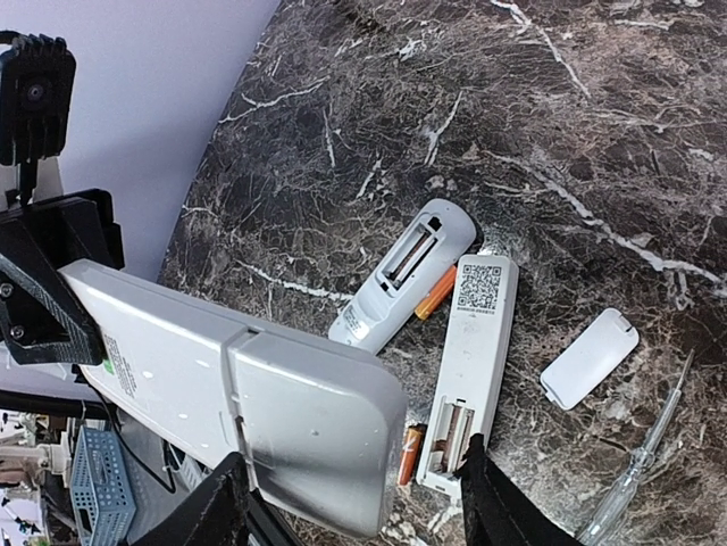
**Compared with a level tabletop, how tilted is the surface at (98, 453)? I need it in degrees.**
84

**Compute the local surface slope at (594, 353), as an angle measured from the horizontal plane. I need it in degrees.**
1

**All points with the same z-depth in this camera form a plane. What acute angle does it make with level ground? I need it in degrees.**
43

